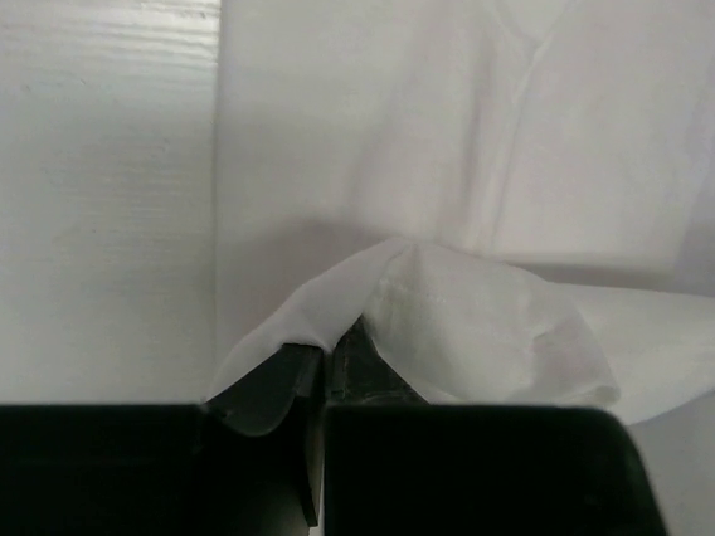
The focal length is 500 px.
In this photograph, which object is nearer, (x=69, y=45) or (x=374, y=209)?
(x=69, y=45)

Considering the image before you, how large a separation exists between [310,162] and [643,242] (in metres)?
0.178

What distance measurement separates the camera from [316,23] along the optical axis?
184mm

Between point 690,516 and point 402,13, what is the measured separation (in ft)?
1.266

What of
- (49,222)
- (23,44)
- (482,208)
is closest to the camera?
(23,44)

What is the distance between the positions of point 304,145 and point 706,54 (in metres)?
0.191

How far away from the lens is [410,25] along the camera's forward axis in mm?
193

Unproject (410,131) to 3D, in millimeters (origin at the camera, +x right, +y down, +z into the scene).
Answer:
(22, -57, 207)

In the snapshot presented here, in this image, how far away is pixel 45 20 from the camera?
16.5 centimetres

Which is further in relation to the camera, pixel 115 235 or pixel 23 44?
pixel 115 235

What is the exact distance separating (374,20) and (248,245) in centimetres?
10.2

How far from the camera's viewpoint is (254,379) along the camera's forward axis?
3.63 inches

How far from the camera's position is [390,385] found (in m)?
0.089

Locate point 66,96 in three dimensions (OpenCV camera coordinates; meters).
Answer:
(-0.104, -0.061, 0.174)

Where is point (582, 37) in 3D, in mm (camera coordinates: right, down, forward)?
(96, -99, 210)

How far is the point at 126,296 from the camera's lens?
20.3 cm

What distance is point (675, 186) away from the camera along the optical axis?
0.813 feet

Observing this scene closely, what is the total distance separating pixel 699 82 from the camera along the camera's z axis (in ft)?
0.757

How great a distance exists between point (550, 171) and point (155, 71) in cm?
17.3

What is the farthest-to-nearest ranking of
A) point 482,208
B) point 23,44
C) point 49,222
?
point 482,208
point 49,222
point 23,44

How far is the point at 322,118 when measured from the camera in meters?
0.197

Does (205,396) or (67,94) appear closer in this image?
(67,94)

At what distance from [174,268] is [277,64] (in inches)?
3.60
